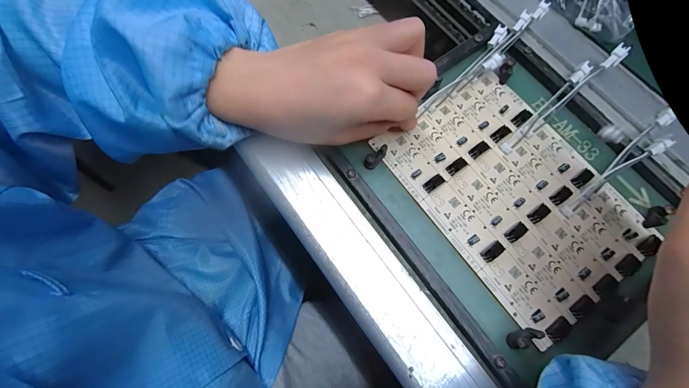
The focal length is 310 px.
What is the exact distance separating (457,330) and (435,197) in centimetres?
9.5

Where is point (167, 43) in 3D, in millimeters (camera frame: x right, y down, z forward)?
(-98, -83, 170)

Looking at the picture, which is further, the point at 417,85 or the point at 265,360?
the point at 265,360

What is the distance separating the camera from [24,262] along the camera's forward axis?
22.1 centimetres

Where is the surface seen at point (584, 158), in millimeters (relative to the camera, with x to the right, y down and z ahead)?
(193, -29, 247)

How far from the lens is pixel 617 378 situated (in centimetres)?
15.9

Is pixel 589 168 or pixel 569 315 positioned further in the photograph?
pixel 589 168

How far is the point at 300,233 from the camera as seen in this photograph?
8.84 inches

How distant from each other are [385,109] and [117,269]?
0.293 m

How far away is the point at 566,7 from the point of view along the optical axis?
27.7 cm

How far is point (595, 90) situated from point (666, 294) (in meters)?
0.193

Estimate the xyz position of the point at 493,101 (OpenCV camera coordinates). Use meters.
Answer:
(0.128, -0.079, 0.263)

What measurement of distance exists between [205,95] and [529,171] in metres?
0.245

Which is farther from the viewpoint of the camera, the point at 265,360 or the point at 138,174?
the point at 138,174

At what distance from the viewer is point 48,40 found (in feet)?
0.674

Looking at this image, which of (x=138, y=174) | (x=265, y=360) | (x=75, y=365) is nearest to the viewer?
(x=75, y=365)

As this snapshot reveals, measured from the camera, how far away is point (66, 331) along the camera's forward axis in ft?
0.659

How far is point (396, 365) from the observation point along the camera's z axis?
0.200 meters

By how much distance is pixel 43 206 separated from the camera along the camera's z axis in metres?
0.223

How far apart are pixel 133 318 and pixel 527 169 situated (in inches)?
13.23

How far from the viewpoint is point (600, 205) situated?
235mm

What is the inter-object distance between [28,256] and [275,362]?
0.878ft

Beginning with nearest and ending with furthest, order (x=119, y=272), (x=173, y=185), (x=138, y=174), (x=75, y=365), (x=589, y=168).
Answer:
(x=75, y=365)
(x=589, y=168)
(x=119, y=272)
(x=173, y=185)
(x=138, y=174)
